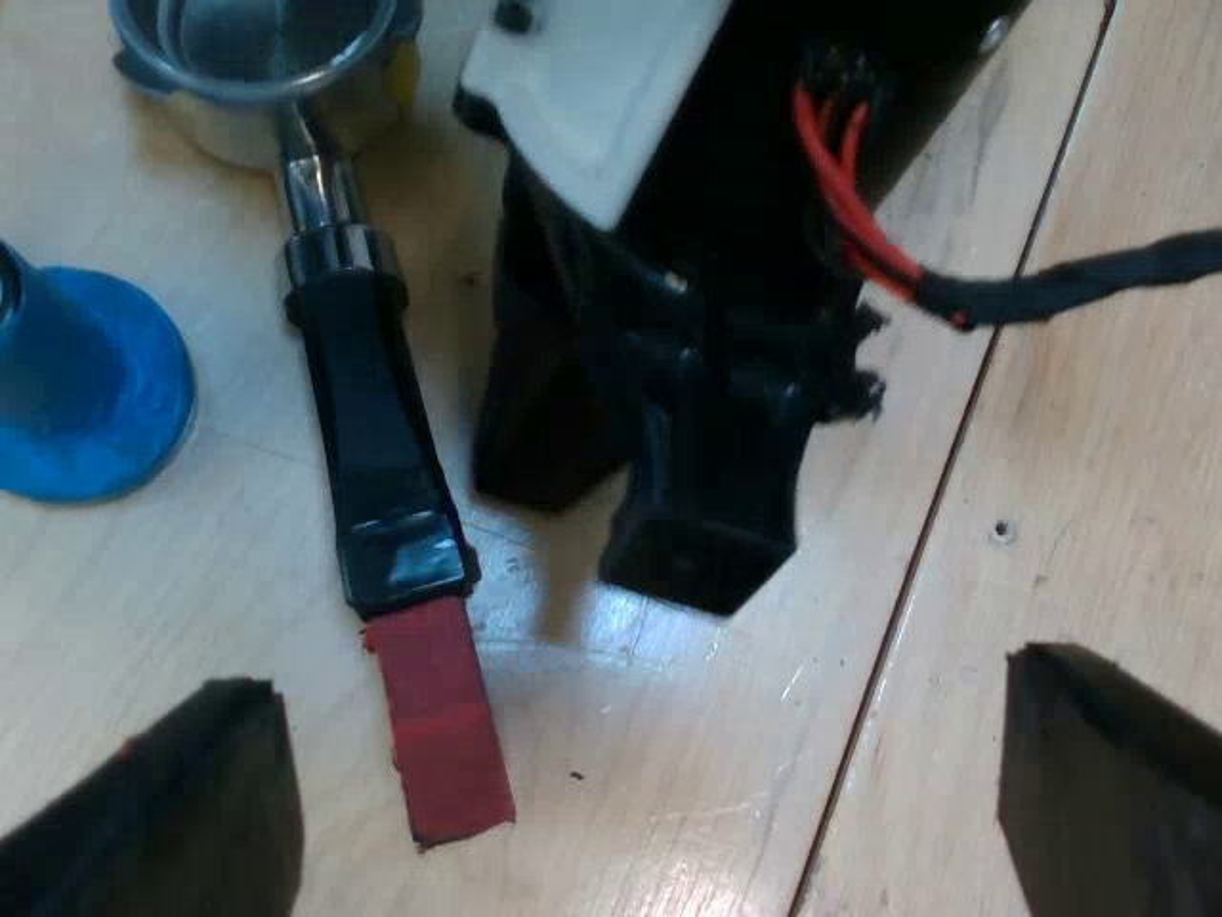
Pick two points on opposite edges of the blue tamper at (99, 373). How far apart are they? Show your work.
Real size ≈ 4.9 cm
Edges: (99, 272), (99, 501)
Apparent size = 501 - 272 = 229 px
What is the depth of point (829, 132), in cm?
15.4
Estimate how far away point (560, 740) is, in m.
0.257
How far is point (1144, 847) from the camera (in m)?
0.092
